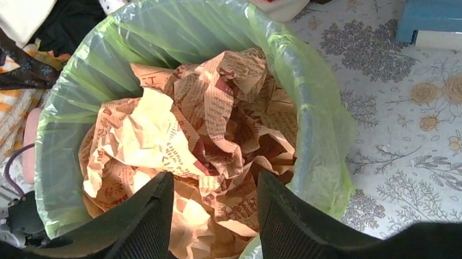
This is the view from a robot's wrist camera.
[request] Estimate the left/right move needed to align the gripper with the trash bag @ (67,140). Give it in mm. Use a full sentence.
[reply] The left-right offset of the trash bag @ (67,140) with respect to the end effector is 128 mm left.
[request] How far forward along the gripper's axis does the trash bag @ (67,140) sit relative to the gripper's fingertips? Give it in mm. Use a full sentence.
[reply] In the gripper's forward direction, the gap from the tips to the trash bag @ (67,140) measures 102 mm.
